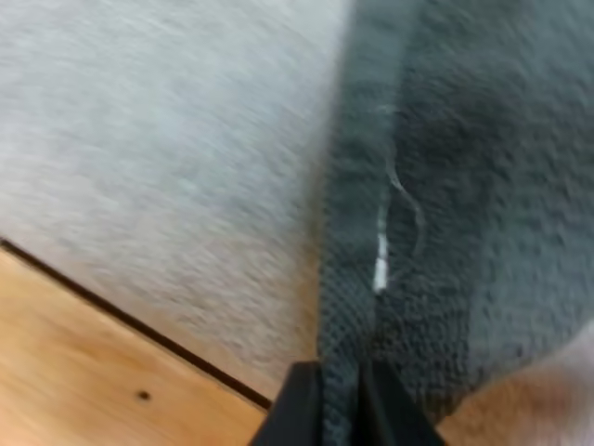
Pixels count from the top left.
Euclidean distance point <558, 190> to point <417, 142> (inches) = 1.4
Euclidean distance point <497, 224> to point <398, 104> (inches) = 1.5
Euclidean distance point <426, 124> to point <511, 216> (inches) = 1.2
measured depth of point <530, 120> (inches) = 5.5
point <497, 224> distance from lens (inches) = 5.4
